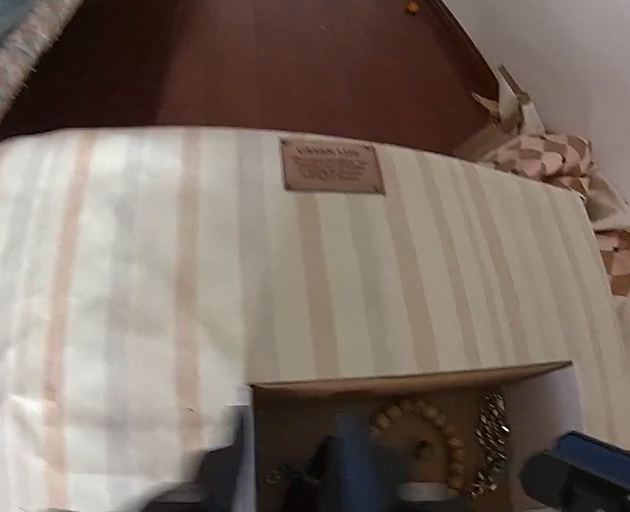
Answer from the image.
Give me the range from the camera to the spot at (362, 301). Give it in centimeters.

24.8

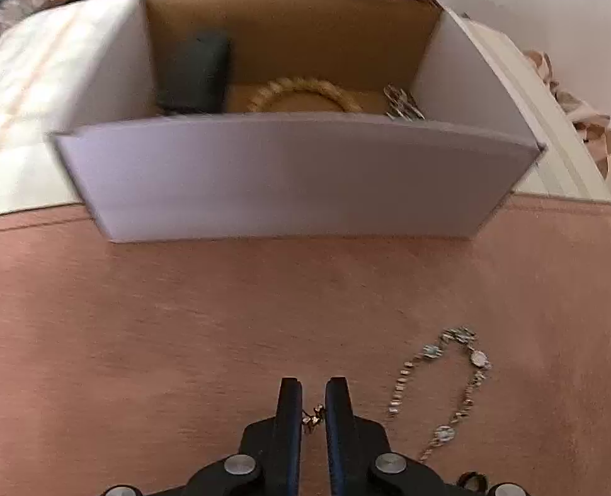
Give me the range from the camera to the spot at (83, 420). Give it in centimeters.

12.3

